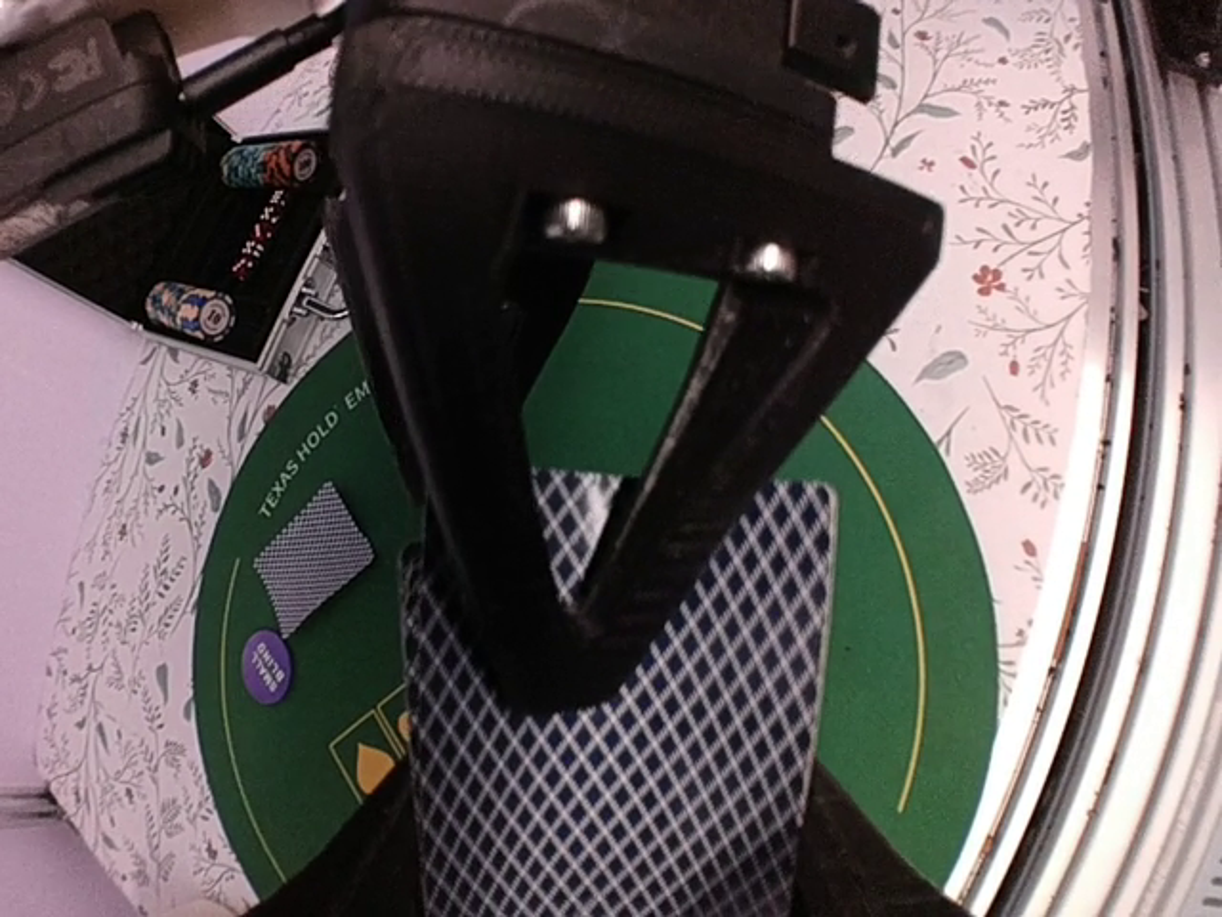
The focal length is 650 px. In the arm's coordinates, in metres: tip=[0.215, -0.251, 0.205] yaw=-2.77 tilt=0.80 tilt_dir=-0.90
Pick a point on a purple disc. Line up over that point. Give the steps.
Purple disc: at (264, 658)
Going straight down, the gripper lands at: (608, 779)
Offset right in the image ≈ -0.285 m
Offset up in the image ≈ 0.006 m
Image right, in the arm's axes = (cos(yaw), sin(yaw)) = (cos(-2.77), sin(-2.77)) = (-0.932, -0.363)
Image up, in the arm's axes = (-sin(yaw), cos(yaw)) = (0.363, -0.932)
Move = offset right × image right + offset up × image up = -0.285 × (-0.932, -0.363) + 0.006 × (0.363, -0.932) = (0.268, 0.098) m
Target = tip + move = (0.215, -0.251) + (0.268, 0.098) = (0.483, -0.153) m
Length of the move = √(0.268² + 0.098²) = 0.285 m
Lined up already (within 0.02 m)? 0.285 ≥ 0.02, so no
